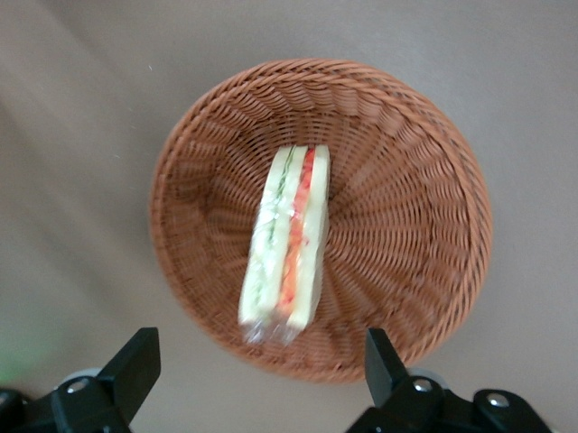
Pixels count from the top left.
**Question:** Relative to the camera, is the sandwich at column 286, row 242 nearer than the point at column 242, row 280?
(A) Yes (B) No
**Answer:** A

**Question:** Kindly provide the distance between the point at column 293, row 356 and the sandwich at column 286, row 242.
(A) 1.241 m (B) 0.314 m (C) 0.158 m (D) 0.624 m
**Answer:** C

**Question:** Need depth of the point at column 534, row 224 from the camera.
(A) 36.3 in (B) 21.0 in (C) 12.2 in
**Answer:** C

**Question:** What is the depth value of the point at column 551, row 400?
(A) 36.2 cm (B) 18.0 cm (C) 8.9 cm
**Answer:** A

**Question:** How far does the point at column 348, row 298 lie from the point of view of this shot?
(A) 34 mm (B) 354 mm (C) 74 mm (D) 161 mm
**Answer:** B

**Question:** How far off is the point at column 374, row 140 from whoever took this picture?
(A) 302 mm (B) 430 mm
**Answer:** A

